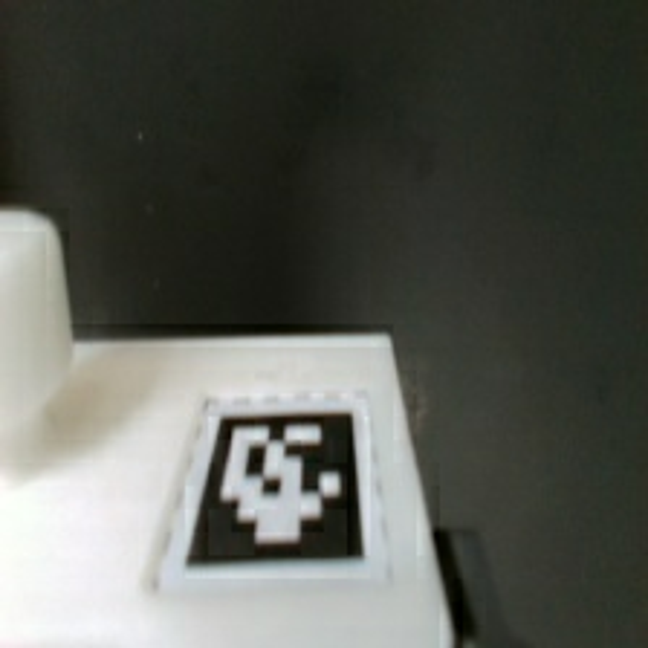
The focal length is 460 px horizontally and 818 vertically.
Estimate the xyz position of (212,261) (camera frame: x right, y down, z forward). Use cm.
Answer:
(-3.3, -0.9, 13.0)

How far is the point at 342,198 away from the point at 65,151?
7.5cm

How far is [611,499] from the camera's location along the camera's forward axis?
0.491ft

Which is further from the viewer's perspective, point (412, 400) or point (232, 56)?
point (412, 400)

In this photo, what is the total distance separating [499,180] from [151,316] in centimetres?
10.1

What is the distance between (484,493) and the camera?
0.149 m

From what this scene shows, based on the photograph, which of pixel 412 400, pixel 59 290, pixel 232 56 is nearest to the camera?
pixel 59 290

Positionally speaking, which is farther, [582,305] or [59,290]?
[582,305]

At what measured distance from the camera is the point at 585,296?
134mm

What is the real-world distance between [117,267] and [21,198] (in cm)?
2.6

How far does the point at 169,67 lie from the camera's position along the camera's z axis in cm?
11.8

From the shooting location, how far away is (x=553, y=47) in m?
0.118

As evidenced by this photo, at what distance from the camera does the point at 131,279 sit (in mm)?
131

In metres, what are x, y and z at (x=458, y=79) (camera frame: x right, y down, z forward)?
(0.034, -0.035, 0.120)

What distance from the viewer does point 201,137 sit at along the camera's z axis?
0.122 meters

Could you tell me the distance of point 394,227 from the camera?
0.129 metres

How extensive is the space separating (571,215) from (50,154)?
0.143m

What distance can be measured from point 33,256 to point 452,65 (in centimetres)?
9.8

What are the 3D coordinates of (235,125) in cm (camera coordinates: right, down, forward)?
(-2.5, -2.9, 12.2)

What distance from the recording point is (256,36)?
117mm

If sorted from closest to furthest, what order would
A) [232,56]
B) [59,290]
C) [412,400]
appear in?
[59,290]
[232,56]
[412,400]
